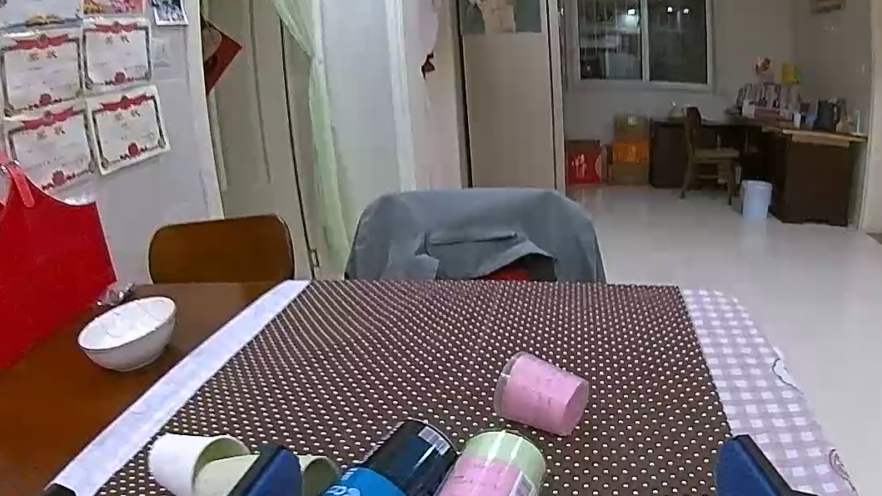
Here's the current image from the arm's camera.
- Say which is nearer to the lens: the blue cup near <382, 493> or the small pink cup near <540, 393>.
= blue cup
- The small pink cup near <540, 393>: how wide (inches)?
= 3.2
